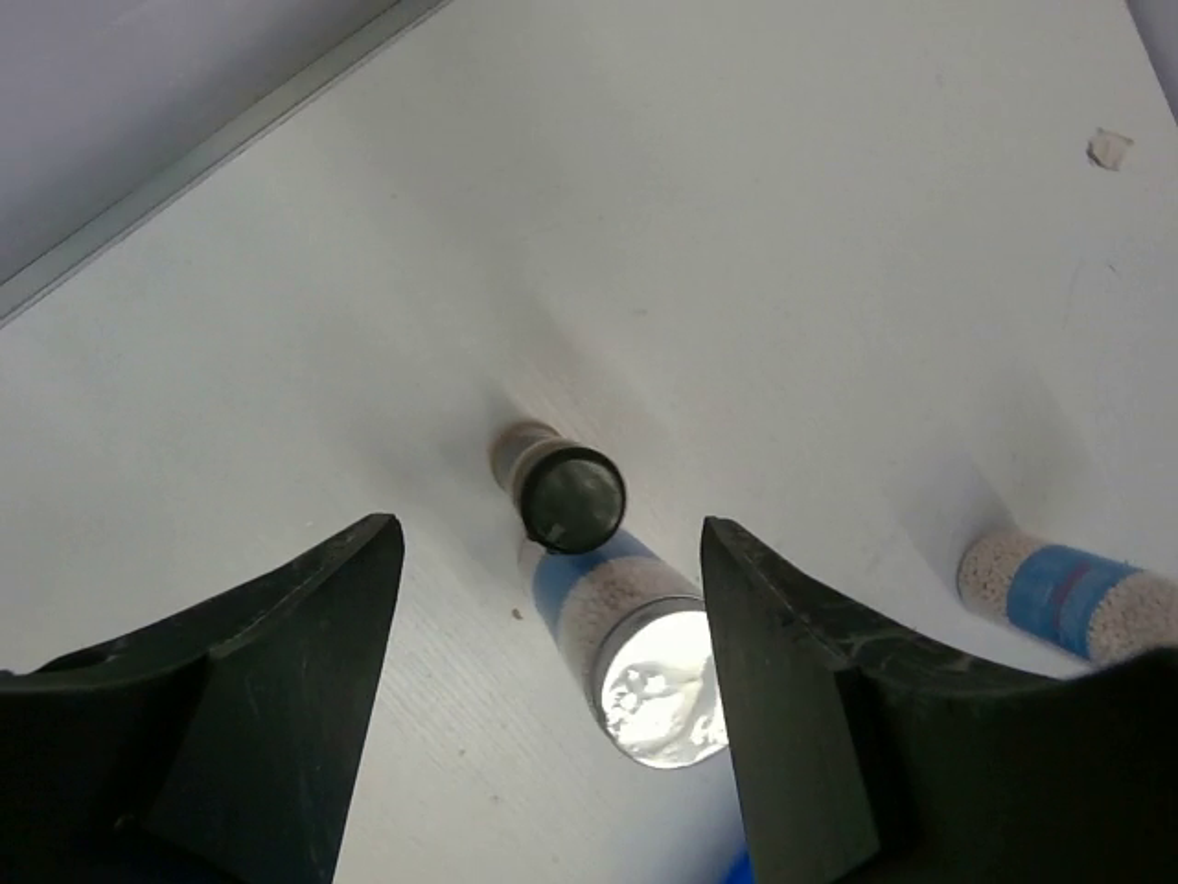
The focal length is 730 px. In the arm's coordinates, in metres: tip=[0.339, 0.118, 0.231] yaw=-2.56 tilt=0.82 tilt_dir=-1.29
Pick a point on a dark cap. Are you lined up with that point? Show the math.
Dark cap: at (567, 492)
Going straight down, the gripper lands at: (437, 434)
Gap right in the picture ≈ 0.034 m
Gap up in the picture ≈ -0.012 m
Picture right, in the arm's axes = (cos(yaw), sin(yaw)) = (cos(-2.56), sin(-2.56)) = (-0.836, -0.549)
Picture up, in the arm's axes = (-sin(yaw), cos(yaw)) = (0.549, -0.836)
Move = gap right * picture right + gap up * picture up = 0.034 * (-0.836, -0.549) + (-0.012) * (0.549, -0.836) = (-0.035, -0.009) m
Target = tip + move = (0.339, 0.118) + (-0.035, -0.009) = (0.304, 0.109) m
Length of the move = sqrt((-0.035)^2 + (-0.009)^2) = 0.036 m
Lined up (within 0.02 m)? 0.036 >= 0.02, so no
